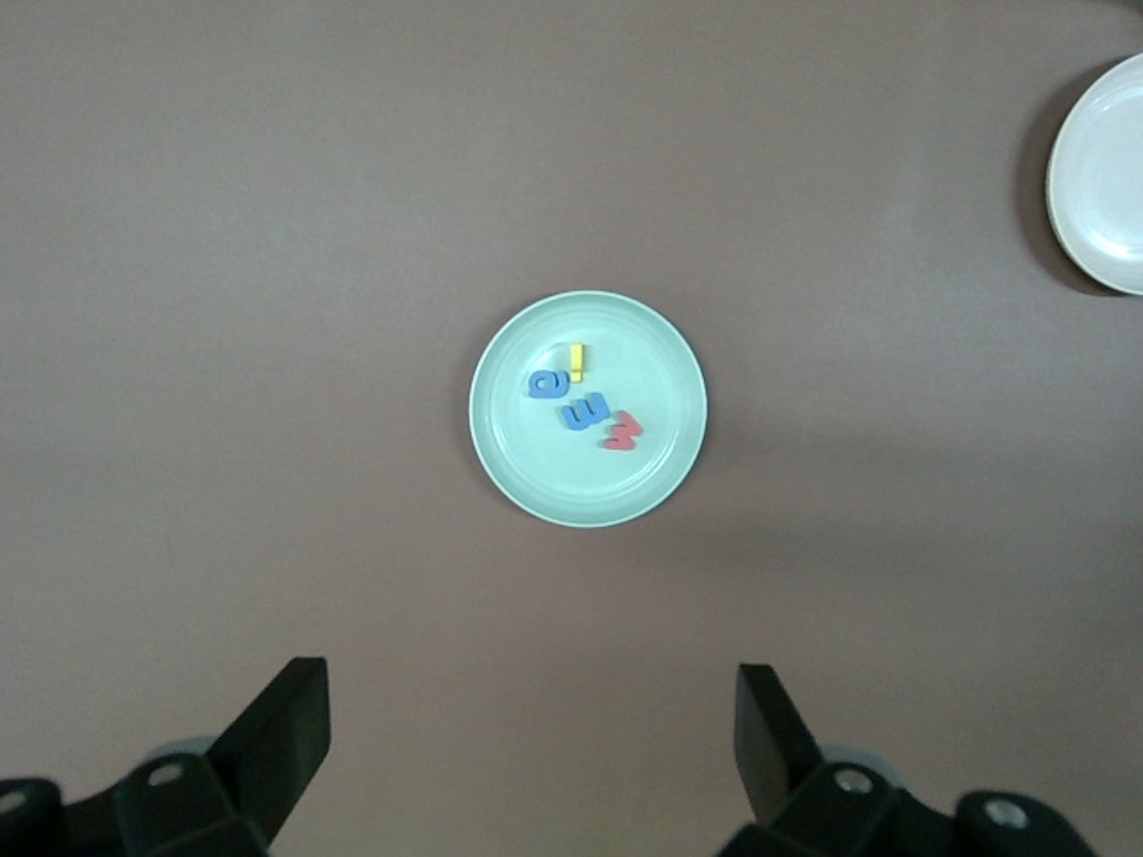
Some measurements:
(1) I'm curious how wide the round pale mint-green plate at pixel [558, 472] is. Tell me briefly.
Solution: Close to 0.199 m.
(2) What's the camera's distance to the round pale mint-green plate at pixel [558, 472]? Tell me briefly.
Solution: Looks like 0.608 m.
